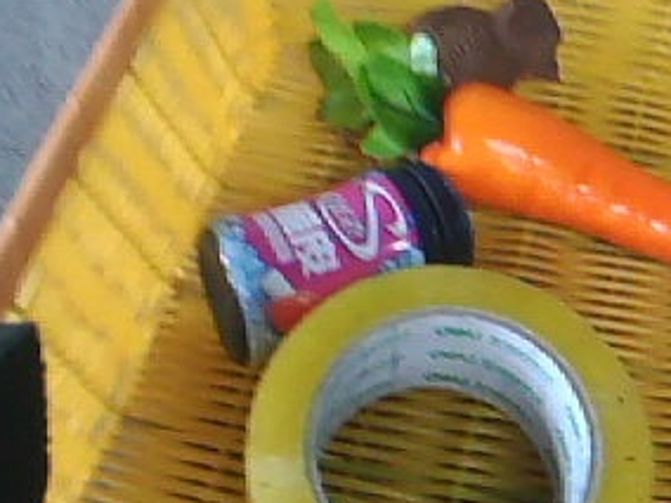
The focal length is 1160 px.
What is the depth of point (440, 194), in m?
0.38
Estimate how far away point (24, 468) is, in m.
0.10
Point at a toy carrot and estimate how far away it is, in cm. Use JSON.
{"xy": [506, 147], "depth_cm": 39.1}
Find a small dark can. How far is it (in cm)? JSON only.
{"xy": [270, 263], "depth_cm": 35.1}
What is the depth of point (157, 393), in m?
0.37
